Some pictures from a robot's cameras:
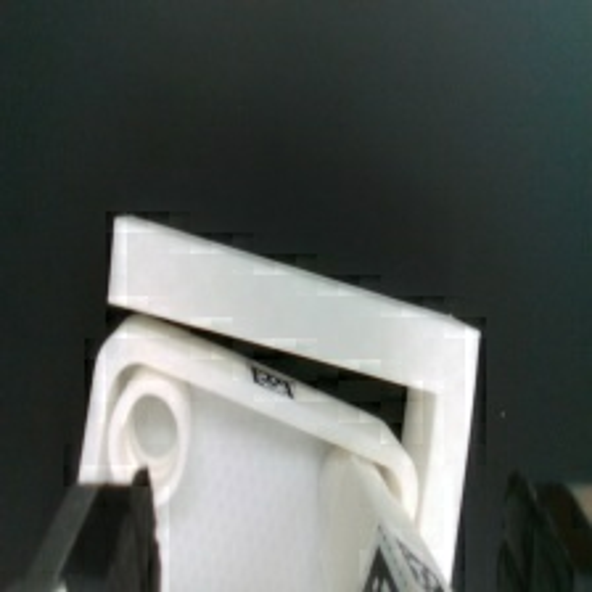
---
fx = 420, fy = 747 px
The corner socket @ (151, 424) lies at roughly 201mm from the camera.
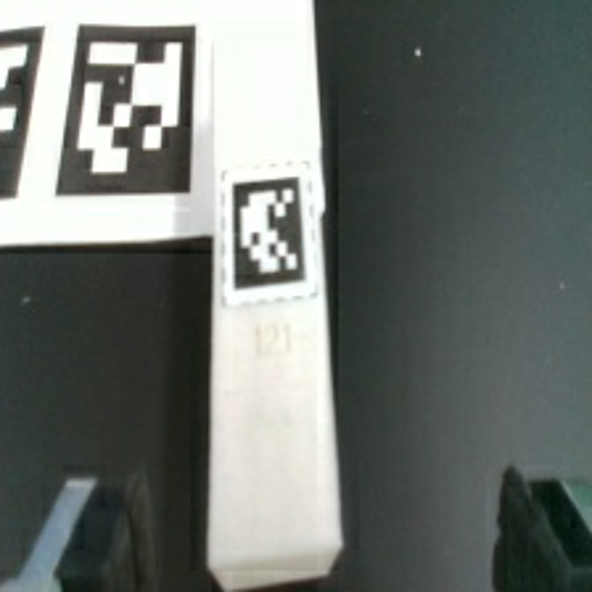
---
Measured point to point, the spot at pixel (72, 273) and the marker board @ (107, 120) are 39mm apart.
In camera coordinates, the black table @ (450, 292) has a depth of 150mm.
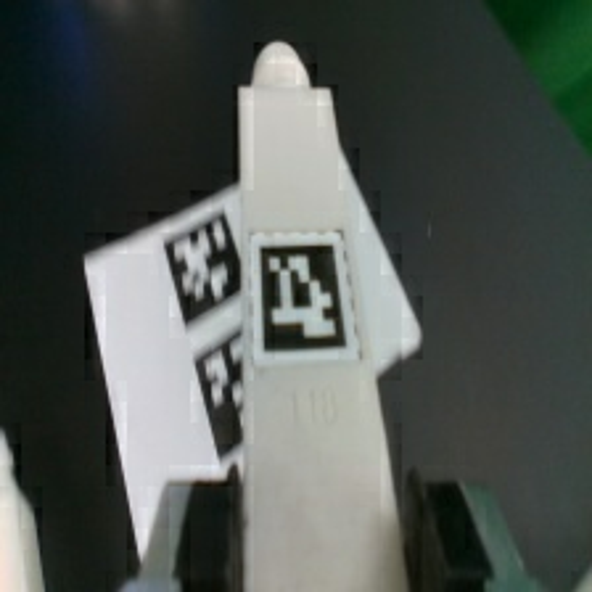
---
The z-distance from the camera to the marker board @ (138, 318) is 287mm.
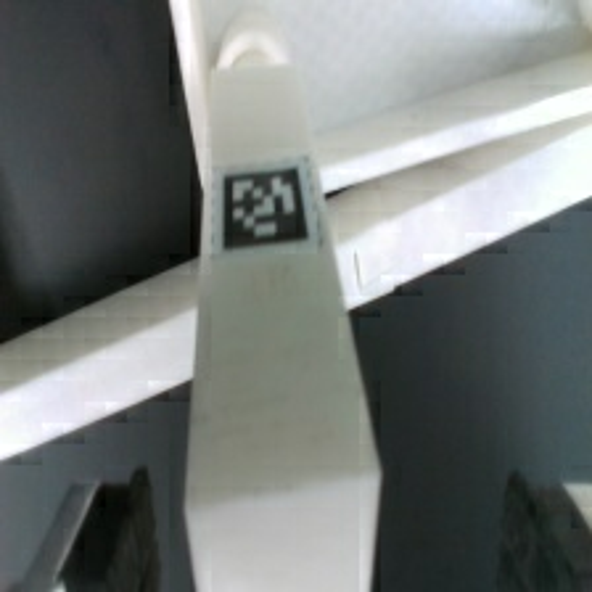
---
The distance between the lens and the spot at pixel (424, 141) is 178mm.
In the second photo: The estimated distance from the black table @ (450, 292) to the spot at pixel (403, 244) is 19mm.
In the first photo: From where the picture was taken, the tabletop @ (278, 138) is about 212mm away.
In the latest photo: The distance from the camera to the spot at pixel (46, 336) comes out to 212mm.
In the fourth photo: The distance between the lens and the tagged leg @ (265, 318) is 84mm.
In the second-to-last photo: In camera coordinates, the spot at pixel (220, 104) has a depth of 368mm.
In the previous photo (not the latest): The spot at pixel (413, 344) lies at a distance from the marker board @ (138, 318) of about 198mm.
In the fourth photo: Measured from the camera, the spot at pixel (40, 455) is 244mm away.
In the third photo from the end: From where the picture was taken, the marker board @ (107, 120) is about 164mm away.
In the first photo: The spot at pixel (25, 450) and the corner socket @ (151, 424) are 61mm apart.
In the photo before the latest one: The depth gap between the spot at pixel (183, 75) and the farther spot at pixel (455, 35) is 83mm.
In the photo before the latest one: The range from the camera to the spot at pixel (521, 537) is 277mm.
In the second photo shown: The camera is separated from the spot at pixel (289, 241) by 116mm.
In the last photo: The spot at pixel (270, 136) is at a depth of 123mm.
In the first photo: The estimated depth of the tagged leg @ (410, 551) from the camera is 160mm.
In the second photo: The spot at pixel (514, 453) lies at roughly 135mm from the camera.
